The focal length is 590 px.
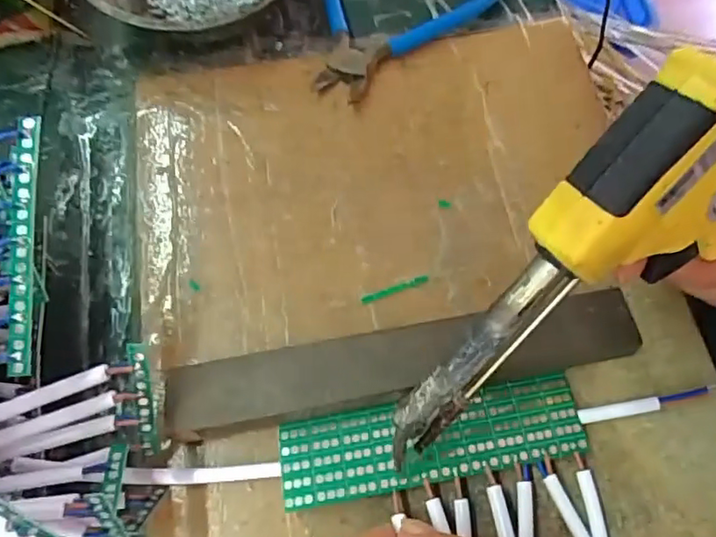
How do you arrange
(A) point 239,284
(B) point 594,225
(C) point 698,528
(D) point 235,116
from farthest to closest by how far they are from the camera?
(D) point 235,116 > (A) point 239,284 > (C) point 698,528 > (B) point 594,225

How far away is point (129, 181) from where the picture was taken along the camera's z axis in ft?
1.07

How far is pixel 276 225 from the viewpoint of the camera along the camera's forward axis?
30.8 cm

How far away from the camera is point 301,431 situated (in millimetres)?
262

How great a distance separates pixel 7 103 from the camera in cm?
34.9

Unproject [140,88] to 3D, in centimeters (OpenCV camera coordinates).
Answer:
(-12.0, -10.2, 34.6)

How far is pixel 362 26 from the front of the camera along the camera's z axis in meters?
0.36

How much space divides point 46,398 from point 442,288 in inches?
6.76

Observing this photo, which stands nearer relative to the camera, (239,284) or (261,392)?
(261,392)

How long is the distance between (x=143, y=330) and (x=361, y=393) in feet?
0.37

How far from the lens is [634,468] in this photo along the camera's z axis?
0.816 ft

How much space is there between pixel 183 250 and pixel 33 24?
0.17 meters

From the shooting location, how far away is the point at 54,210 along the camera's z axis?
12.65 inches

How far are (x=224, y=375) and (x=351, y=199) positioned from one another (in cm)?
10.9

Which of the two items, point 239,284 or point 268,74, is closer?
point 239,284

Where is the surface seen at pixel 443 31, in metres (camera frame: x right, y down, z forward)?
(0.053, -0.144, 0.353)

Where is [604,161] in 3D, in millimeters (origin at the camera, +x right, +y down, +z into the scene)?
(82, -36, 188)

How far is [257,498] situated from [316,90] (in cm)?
21.3

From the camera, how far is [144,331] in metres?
0.29

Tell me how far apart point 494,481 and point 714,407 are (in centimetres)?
10.8

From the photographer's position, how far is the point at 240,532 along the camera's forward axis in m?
0.25

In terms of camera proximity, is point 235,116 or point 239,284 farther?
point 235,116

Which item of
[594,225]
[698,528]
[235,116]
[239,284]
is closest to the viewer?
[594,225]
